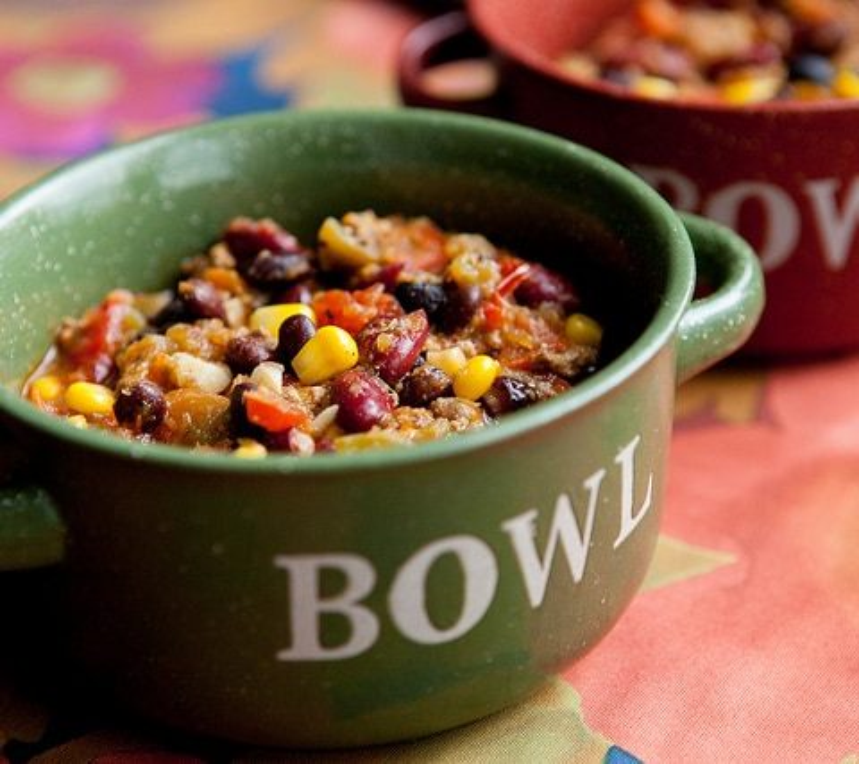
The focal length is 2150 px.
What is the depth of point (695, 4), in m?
0.529
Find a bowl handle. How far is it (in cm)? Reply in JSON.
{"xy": [722, 301], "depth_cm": 36.5}
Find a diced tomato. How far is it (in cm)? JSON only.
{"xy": [97, 337], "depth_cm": 39.5}
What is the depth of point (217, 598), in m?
0.325
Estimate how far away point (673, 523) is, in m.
0.414
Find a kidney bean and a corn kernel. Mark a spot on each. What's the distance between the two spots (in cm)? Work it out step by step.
Kidney bean: at (258, 238), depth ≈ 40.9 cm
Corn kernel: at (324, 355), depth ≈ 36.8 cm
Offset across the image ≈ 2.7 cm
Depth offset = 40.9 - 36.8 = 4.1 cm
Straight-line distance = √(offset across the image² + depth offset²) = √(2.7² + 4.1²) = 4.9 cm
